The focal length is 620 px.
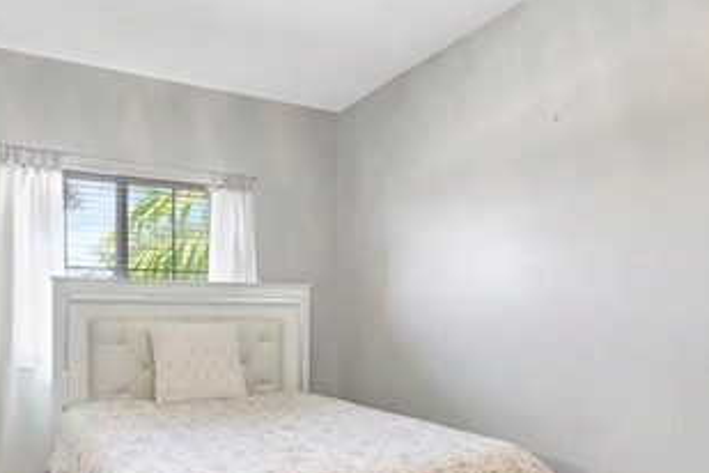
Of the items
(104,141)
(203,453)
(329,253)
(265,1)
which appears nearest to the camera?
(203,453)

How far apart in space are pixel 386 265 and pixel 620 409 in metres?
1.72

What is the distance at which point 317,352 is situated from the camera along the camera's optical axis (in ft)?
13.2

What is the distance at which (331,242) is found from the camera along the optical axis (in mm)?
4191

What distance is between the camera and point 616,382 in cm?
228

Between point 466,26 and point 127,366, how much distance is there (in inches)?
92.5

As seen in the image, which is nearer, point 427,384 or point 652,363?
point 652,363

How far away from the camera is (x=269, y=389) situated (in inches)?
137

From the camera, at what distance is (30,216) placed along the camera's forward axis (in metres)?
3.21

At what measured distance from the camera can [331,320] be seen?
13.5ft

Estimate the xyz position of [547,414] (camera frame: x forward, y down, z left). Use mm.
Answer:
(2535, 748, -802)

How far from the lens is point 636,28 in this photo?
239 cm

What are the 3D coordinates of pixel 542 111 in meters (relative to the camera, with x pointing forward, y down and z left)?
(2.75, -0.50, -0.78)

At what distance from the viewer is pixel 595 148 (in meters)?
2.48

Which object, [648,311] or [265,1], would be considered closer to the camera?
[648,311]

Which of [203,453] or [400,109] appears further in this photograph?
[400,109]

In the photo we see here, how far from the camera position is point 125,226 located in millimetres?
3550

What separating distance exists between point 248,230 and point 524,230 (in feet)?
5.71

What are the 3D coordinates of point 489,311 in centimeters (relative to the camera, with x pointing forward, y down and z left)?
(290, 36, -63)

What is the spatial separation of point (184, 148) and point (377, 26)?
1333 mm

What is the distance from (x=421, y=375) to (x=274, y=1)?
194cm

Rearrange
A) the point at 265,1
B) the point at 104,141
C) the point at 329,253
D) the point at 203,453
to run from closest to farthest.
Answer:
the point at 203,453, the point at 265,1, the point at 104,141, the point at 329,253

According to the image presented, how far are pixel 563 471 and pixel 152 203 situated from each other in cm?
261
